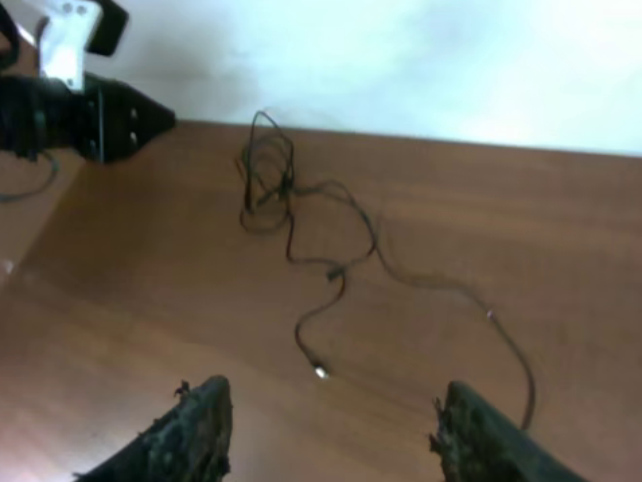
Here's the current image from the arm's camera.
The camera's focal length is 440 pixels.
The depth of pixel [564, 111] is 21.4in.
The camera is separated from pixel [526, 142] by 24.4in.
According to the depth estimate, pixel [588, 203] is 21.8in from the camera.
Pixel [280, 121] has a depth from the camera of 33.1in.
